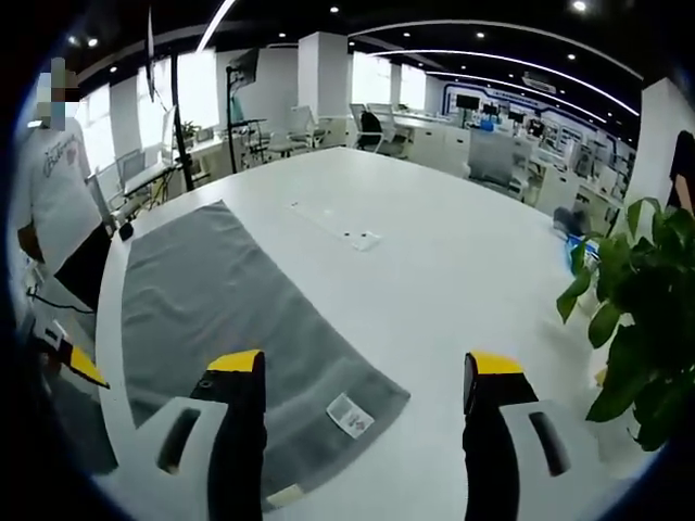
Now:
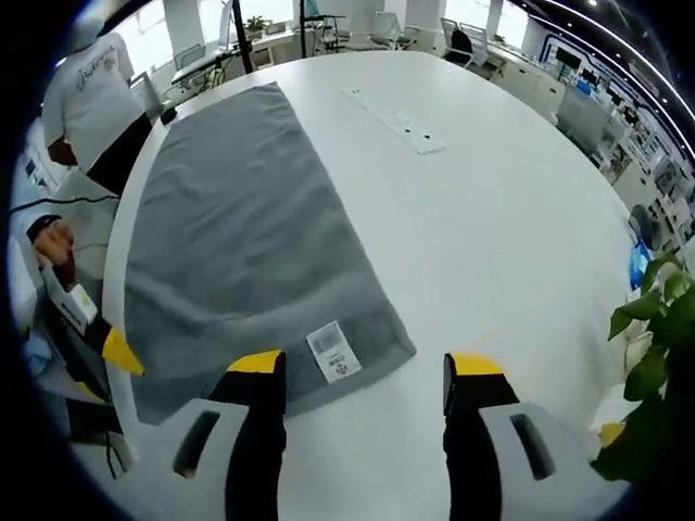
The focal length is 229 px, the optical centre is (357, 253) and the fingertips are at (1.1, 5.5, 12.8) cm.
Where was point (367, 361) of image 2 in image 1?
[377, 414]
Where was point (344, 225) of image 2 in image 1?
[323, 323]
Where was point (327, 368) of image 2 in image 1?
[349, 428]
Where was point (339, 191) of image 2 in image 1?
[309, 298]
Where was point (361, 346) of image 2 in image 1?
[367, 405]
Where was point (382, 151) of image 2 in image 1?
[332, 257]
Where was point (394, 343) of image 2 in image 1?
[391, 394]
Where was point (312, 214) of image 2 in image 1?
[295, 321]
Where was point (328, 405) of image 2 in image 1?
[360, 456]
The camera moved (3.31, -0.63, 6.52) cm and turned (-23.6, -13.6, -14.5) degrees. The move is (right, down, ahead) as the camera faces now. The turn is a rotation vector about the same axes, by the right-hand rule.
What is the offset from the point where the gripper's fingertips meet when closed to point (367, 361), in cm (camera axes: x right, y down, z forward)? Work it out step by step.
Match in image 1: (377, 414)
Lens distortion: too large to triangulate
Depth ≈ 17.5 cm
Right of the camera ≈ 0.8 cm
Down from the camera ≈ 9.1 cm
Offset = (right, down, depth) - fingertips = (0.8, 9.1, 17.5) - (1.1, 5.5, 12.8) = (-0.3, 3.6, 4.7) cm
Between the fingers? no
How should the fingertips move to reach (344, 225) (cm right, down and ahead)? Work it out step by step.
Match in image 1: (323, 323)
Lens distortion: too large to triangulate
Depth ≈ 23.9 cm
Right of the camera = (x - centre x) · depth / focal length = (344 - 357) · 23.9 / 229 = -1.4 cm
Down from the camera = (y - centre y) · depth / focal length = (225 - 253) · 23.9 / 229 = -2.9 cm
Offset = (right, down, depth) - fingertips = (-1.4, -2.9, 23.9) - (1.1, 5.5, 12.8) = (-2.5, -8.4, 11.1) cm
Between the fingers? no
